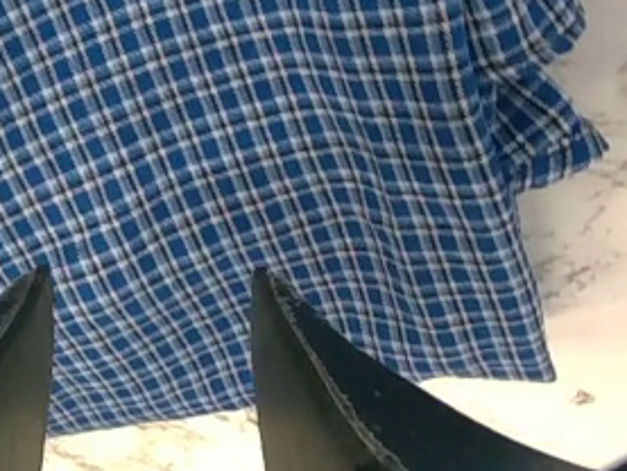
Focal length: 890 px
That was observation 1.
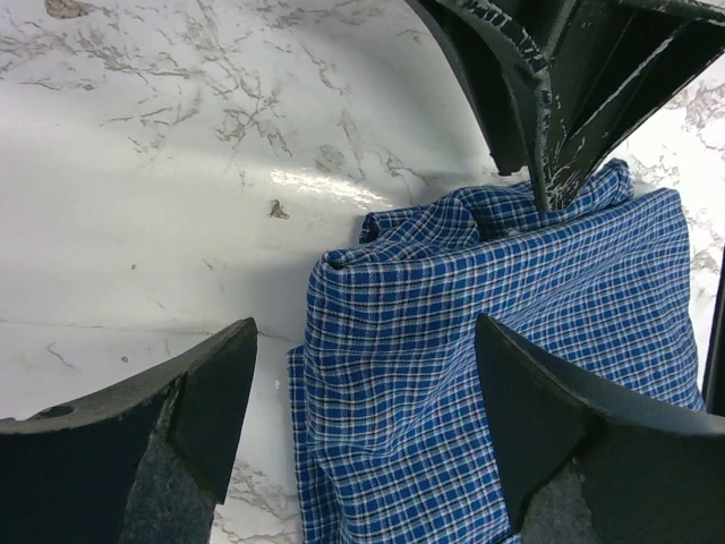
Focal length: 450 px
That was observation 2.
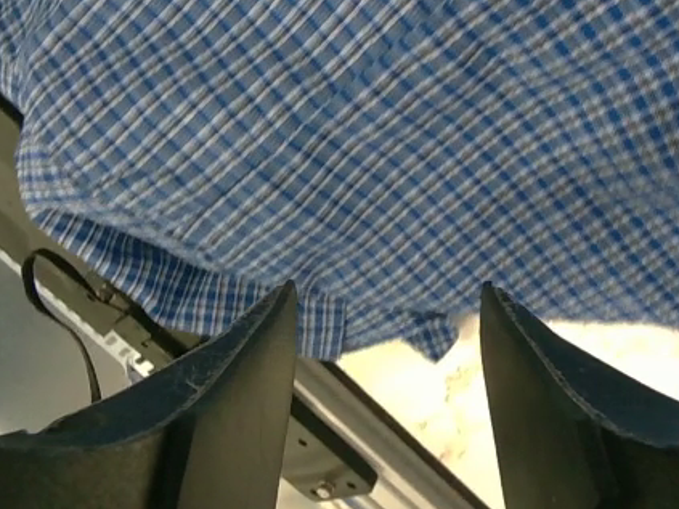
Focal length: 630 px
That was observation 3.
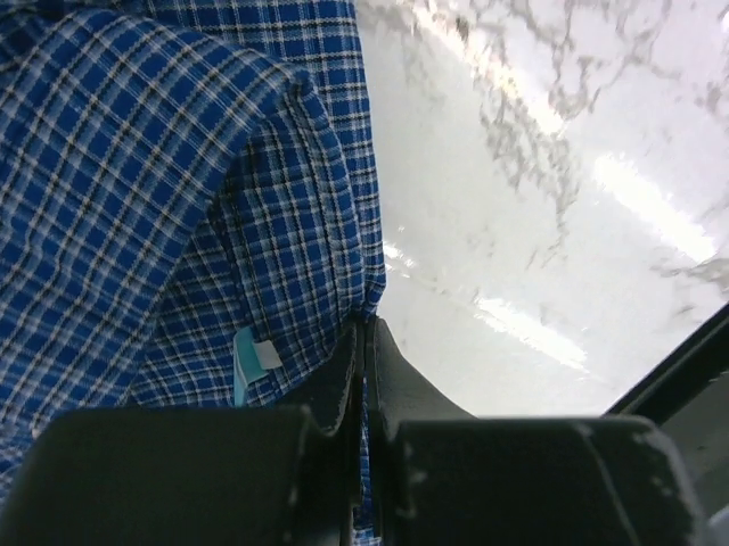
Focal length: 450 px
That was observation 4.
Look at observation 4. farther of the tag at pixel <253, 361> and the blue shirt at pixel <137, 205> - The tag
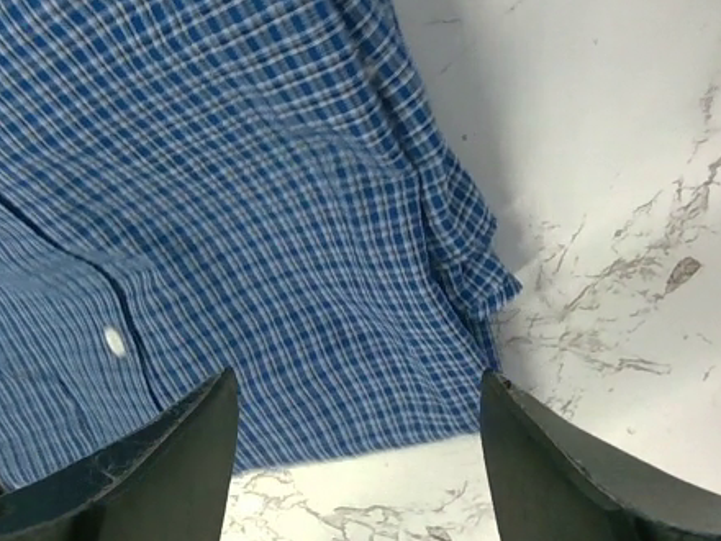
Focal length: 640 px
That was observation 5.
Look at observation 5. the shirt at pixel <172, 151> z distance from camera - 228 mm
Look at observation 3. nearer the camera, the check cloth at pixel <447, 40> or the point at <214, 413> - The point at <214, 413>
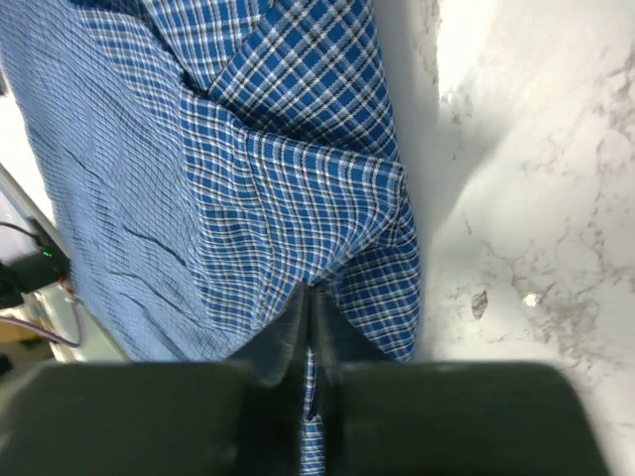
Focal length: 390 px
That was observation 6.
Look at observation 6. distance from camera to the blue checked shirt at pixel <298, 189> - 129 mm
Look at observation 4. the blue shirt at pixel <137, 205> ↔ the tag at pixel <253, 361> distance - 55 mm
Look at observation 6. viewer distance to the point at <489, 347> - 151 mm
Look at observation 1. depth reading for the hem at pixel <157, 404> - 224 mm
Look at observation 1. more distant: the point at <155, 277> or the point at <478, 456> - The point at <155, 277>
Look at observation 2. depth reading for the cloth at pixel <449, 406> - 190 mm
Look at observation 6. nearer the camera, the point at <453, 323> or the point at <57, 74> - The point at <453, 323>
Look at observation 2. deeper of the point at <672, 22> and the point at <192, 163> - The point at <192, 163>
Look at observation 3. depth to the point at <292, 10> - 176 mm
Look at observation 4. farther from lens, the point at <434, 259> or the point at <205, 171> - The point at <434, 259>
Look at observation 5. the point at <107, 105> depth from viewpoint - 214 mm
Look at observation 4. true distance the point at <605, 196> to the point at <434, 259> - 69 mm
